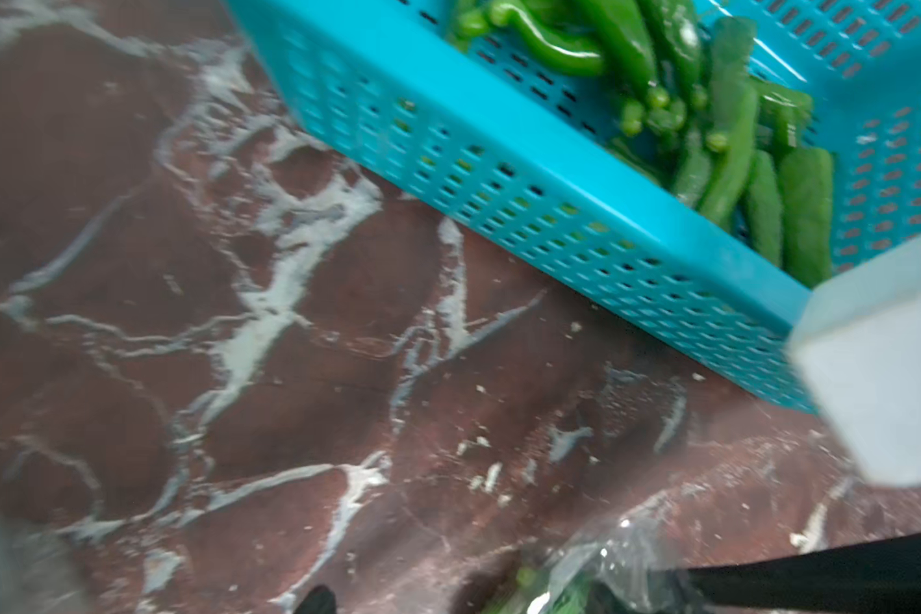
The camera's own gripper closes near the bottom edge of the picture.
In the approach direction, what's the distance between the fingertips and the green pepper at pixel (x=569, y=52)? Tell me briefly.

16.5 cm more.

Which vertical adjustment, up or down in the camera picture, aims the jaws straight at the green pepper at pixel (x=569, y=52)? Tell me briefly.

Up, toward the green pepper at pixel (x=569, y=52).

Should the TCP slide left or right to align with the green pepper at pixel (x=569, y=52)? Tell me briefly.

right

